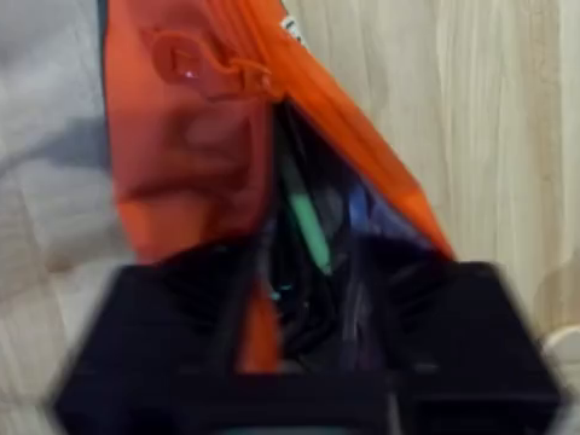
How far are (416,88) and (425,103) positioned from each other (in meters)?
0.011

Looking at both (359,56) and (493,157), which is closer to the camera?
(359,56)

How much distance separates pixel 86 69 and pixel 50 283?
0.105 metres

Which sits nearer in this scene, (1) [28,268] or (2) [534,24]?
(1) [28,268]

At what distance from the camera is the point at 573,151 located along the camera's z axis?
29.5cm

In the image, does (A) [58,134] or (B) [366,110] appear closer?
(A) [58,134]

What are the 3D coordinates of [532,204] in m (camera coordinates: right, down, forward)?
(0.164, -0.009, 0.294)

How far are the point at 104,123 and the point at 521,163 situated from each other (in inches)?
9.88

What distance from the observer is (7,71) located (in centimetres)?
19.9

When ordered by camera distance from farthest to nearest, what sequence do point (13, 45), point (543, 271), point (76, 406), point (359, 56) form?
point (543, 271) → point (359, 56) → point (13, 45) → point (76, 406)

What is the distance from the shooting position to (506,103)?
0.273 meters

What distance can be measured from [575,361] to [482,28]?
0.815ft

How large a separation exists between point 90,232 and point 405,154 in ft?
0.582

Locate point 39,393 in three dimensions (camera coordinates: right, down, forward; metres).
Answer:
(-0.127, 0.090, 0.229)

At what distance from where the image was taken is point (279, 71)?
17.4cm

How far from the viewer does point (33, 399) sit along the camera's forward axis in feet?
0.751

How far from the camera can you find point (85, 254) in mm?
222

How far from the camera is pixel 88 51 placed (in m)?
0.206

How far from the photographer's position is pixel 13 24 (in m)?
0.196

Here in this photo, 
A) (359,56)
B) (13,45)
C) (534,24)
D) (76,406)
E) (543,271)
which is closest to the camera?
(76,406)

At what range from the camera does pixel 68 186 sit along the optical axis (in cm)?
21.4

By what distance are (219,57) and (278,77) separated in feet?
0.080

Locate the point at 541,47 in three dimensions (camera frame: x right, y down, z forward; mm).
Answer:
(159, -107, 272)
